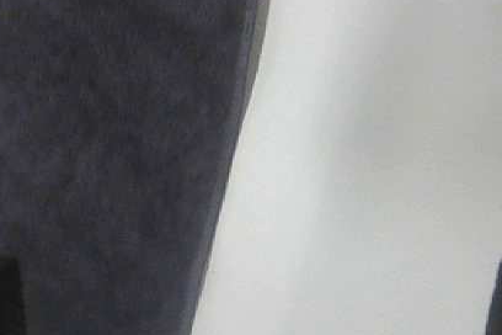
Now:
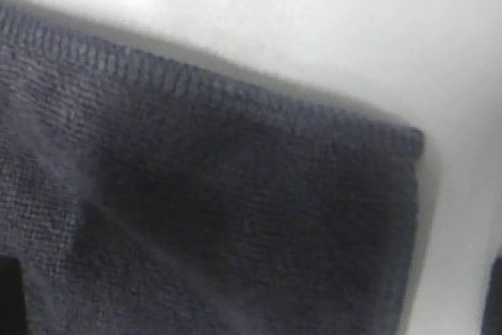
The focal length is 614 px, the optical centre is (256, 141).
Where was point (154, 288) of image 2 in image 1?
[134, 46]
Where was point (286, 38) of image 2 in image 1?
out of view
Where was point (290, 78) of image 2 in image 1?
out of view
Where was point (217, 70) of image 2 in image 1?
out of view
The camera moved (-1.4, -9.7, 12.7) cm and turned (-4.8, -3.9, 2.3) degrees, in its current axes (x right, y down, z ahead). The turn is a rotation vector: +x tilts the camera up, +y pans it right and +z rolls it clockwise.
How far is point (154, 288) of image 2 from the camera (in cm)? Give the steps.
In image 1: (134, 46)
Lens distortion: small
Corrected for the turn = (134, 46) rotated by (4.8, 3.9, -2.3) degrees = (171, -2)
Parallax in y = -2 - 288 = -290 px
Pixels from centre = -2 - 141 = -143 px
Depth = (focal length · move down - pixels from centre · move ahead) / parallax = (614 · (-9.7) - (-143) · 12.7) / (-290) = (-5955.8 - (-1816.1)) / (-290) = -4139.7 / (-290) = 14.3 cm
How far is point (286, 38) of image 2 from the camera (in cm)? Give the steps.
In image 1: out of view, so can't triangulate
Depth by eye ≈ 12.2 cm
